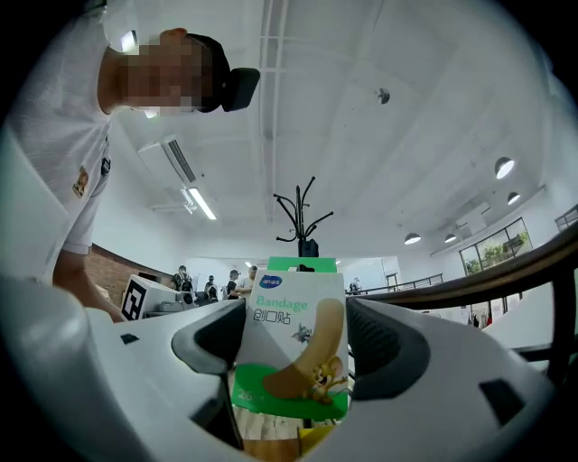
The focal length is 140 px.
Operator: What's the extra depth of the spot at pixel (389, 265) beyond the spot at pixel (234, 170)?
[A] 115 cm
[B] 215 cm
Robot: B
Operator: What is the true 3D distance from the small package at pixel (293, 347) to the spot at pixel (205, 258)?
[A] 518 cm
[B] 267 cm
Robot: A
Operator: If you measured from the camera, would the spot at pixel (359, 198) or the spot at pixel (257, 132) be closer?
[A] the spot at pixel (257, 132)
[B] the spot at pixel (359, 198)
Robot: A
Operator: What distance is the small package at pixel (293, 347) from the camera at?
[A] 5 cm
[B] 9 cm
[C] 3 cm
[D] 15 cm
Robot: B
